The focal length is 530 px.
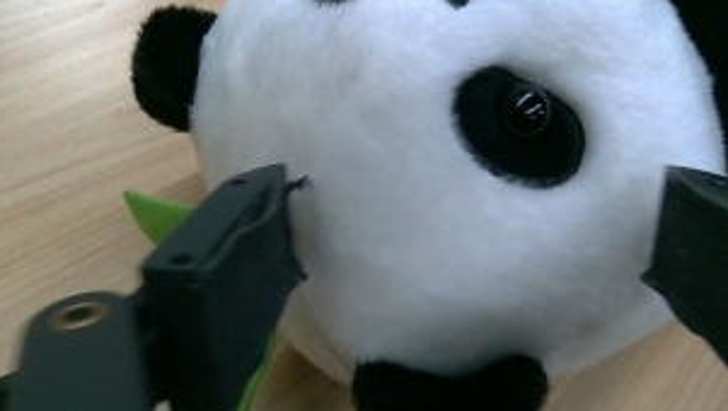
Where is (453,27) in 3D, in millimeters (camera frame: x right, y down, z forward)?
(17, -34, 97)

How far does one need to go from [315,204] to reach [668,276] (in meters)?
0.07

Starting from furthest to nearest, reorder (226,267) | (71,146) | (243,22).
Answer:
(71,146) > (243,22) > (226,267)

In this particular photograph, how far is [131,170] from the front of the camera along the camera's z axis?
0.610ft

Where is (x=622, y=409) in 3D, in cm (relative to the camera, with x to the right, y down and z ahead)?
(8.3, 6.6, 16.1)

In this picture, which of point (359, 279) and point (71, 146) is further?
point (71, 146)

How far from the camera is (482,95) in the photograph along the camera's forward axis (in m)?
0.10

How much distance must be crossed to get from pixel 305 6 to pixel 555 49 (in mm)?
54

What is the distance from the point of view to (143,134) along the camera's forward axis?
7.66 inches

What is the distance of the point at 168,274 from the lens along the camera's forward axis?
66mm

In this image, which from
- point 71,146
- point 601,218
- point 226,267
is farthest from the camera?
point 71,146

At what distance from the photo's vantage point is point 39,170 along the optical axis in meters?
0.18

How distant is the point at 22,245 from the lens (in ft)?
0.55

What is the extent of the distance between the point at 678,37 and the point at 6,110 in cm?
20.8

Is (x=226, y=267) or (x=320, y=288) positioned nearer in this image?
(x=226, y=267)

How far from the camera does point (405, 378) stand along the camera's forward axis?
10.7 centimetres

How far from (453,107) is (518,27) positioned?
0.065 ft

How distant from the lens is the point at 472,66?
0.322ft

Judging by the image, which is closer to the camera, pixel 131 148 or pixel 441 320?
pixel 441 320

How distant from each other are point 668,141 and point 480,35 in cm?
4.4

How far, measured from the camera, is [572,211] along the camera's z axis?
0.10 m

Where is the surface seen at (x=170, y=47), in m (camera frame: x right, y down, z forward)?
(-0.049, -0.040, 0.138)

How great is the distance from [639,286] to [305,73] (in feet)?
0.27
